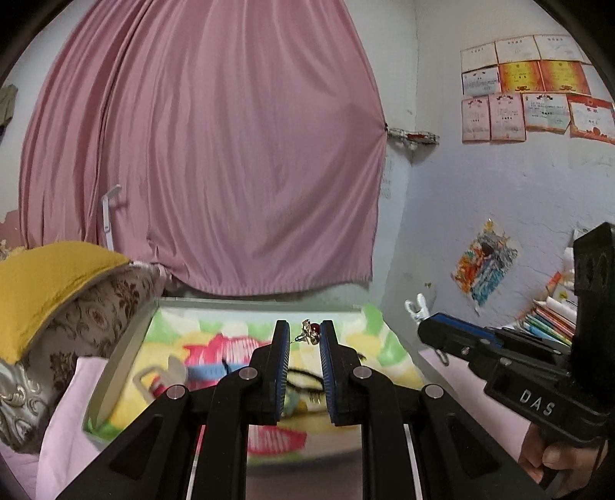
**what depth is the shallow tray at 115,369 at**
16 centimetres

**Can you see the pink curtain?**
yes

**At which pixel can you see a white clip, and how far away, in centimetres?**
161,375, 17 centimetres

